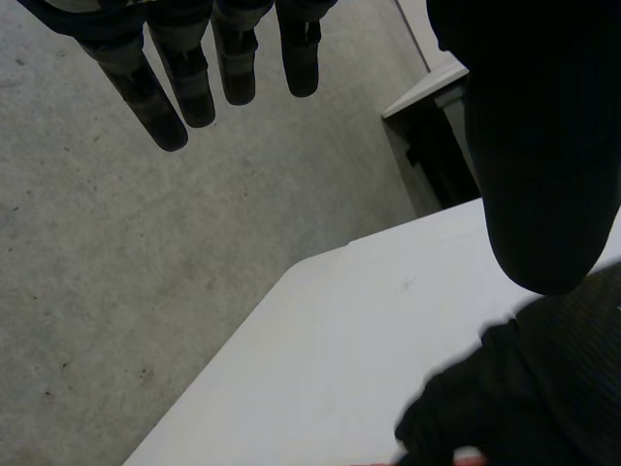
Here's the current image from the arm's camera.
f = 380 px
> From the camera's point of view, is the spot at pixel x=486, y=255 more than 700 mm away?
No.
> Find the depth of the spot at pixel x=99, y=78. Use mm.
687 mm.
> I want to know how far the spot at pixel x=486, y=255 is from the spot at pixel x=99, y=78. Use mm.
722 mm.
